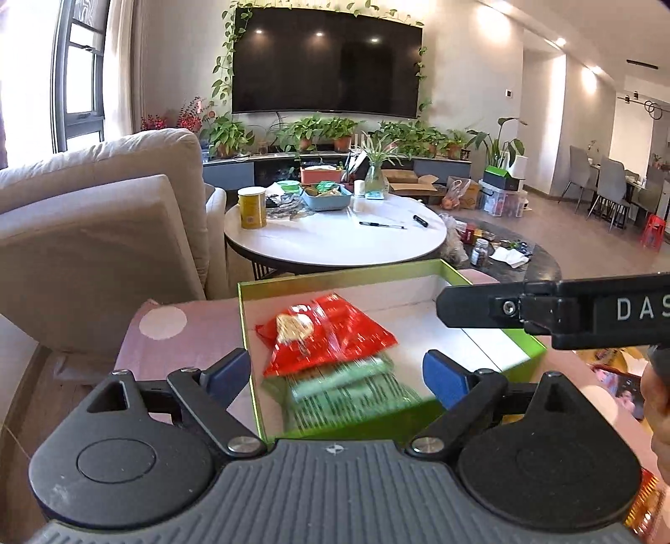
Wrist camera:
Not the pixel distance, the real one: how far is the green packet at x=352, y=389 from the blue basket at x=328, y=201 (cm)? Use a full sentence.
Answer:
From the green packet at x=352, y=389 to the blue basket at x=328, y=201 it is 88.5cm.
Not the pixel distance, the real one: how far is the yellow can at x=252, y=207 from the pink dotted cloth at x=189, y=331 (cm)? Use a full sentence.
Answer:
From the yellow can at x=252, y=207 to the pink dotted cloth at x=189, y=331 it is 60.9cm.
Not the pixel distance, the real one: how far is the beige armchair at x=105, y=234 from the round white table at x=335, y=247 (cm)? Use a full sentence.
Answer:
From the beige armchair at x=105, y=234 to the round white table at x=335, y=247 it is 57.2cm.
Not the pixel distance, the real one: how far is the low dark table at x=543, y=266 from the spot at x=243, y=450 (cm)? Use a full sentence.
Answer:
From the low dark table at x=543, y=266 to the spot at x=243, y=450 it is 120.9cm.
Not the pixel distance, the real one: how far is the open green box at x=335, y=274 from the red snack packet at x=331, y=335 (cm)? Use a full sentence.
Answer:
From the open green box at x=335, y=274 to the red snack packet at x=331, y=335 it is 9.7cm.
Not the pixel distance, the real one: how far is the spot at x=240, y=55 from the spot at x=554, y=276 (cm)? Use a full sentence.
Answer:
From the spot at x=240, y=55 to the spot at x=554, y=276 it is 242.7cm.
When you look at this photo, can you tell me which of the two, the beige armchair at x=105, y=234 or the yellow can at x=252, y=207, is positioned farther away from the camera that took it? Use a full sentence.
Answer:
When the beige armchair at x=105, y=234 and the yellow can at x=252, y=207 are compared by camera distance, the farther is the yellow can.
I need to know which is nearer the camera, the red snack packet at x=331, y=335 or the green packet at x=352, y=389. Use a full sentence.
Answer:
Between the red snack packet at x=331, y=335 and the green packet at x=352, y=389, the one closer to the camera is the green packet.
